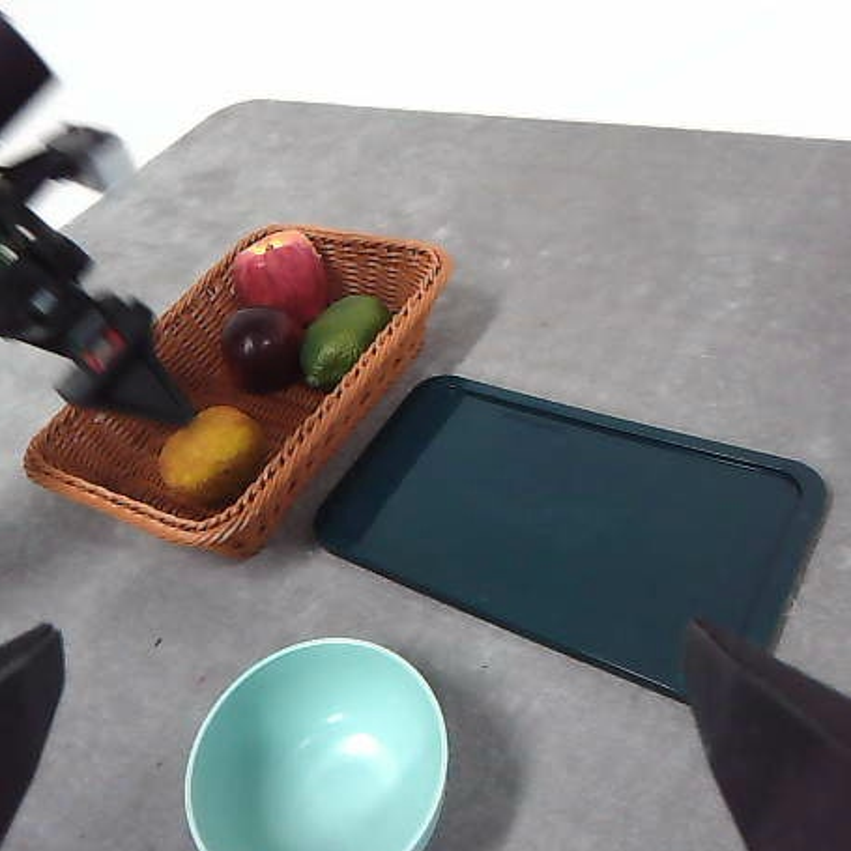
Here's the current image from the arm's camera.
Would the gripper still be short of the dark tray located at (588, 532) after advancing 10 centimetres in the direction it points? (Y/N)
Y
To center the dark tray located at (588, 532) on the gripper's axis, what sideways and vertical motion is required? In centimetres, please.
right by 12.5 centimetres; down by 15.1 centimetres
